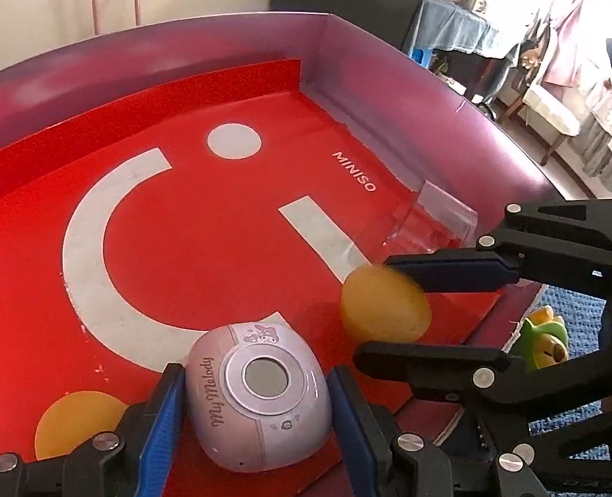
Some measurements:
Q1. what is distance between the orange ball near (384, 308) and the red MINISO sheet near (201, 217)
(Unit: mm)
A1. 96mm

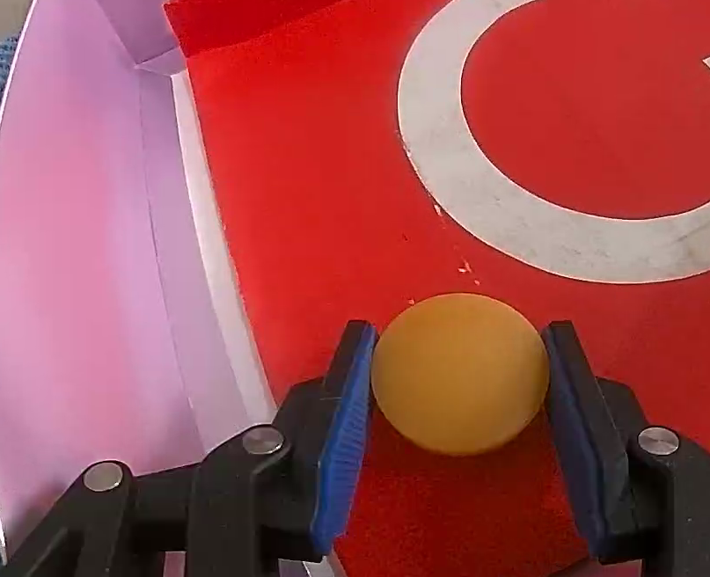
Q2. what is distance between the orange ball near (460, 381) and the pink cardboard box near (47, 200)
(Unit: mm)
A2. 105mm

